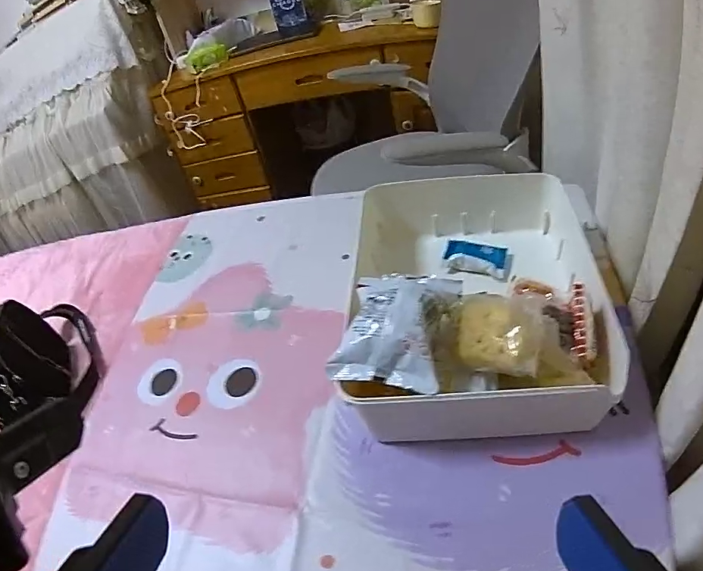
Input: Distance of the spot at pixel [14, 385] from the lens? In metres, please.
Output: 0.644 metres
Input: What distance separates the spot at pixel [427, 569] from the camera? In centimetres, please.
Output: 31.8 centimetres
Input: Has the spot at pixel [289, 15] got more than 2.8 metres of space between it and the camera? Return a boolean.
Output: False
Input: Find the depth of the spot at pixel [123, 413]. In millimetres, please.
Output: 512 millimetres
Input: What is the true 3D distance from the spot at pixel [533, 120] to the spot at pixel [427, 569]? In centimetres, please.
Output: 87.5 centimetres
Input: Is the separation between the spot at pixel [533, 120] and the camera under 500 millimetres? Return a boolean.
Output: False
